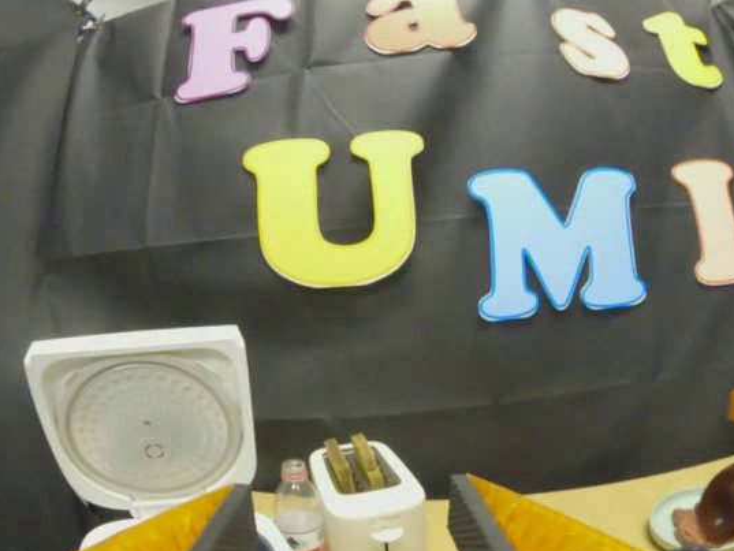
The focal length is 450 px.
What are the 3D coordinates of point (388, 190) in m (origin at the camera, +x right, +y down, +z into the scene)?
(0.044, -0.188, 0.838)

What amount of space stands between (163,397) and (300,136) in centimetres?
65.1

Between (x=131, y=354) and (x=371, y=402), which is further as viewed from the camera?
(x=371, y=402)

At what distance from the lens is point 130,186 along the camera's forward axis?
33.99 inches

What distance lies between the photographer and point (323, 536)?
0.507m

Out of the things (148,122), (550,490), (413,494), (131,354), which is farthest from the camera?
(148,122)

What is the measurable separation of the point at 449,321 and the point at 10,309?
0.921m

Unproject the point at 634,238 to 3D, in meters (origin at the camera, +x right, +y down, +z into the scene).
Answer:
(0.558, -0.091, 0.785)

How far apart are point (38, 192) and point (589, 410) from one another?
4.421 feet

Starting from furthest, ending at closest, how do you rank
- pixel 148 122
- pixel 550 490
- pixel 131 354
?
pixel 148 122
pixel 550 490
pixel 131 354

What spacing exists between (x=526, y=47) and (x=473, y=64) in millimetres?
155

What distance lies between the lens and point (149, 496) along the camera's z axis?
0.446 m

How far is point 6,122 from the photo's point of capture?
2.223ft

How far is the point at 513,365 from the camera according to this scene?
0.802 meters

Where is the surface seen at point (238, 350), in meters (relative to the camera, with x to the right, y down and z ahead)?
(-0.143, 0.095, 0.464)

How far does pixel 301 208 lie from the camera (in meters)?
0.844

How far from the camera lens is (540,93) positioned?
0.824 m

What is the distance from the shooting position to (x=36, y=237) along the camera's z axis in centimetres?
79.2

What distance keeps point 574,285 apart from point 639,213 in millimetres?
236

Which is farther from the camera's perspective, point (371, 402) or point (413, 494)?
point (371, 402)

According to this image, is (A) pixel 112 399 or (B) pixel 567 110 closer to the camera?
(A) pixel 112 399

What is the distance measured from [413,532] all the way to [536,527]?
0.492 m

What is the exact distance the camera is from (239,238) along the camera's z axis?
853 millimetres
